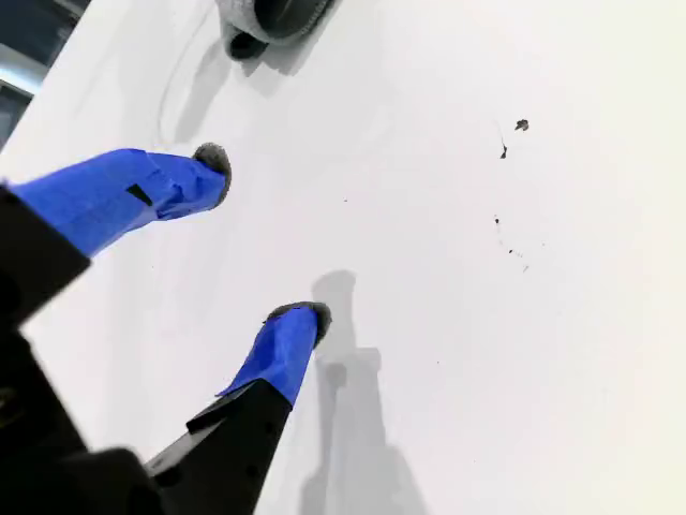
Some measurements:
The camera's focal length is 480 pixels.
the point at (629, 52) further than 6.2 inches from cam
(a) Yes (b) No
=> (b) No
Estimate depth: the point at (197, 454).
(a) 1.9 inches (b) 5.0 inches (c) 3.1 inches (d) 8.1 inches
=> (c) 3.1 inches
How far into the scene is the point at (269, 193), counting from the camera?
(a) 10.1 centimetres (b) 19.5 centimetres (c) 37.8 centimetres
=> (b) 19.5 centimetres
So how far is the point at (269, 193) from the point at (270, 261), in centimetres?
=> 3.0 centimetres
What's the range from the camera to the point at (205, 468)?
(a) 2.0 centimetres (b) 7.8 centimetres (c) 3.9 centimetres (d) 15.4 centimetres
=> (b) 7.8 centimetres
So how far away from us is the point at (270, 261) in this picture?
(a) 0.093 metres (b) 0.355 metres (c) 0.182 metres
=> (c) 0.182 metres
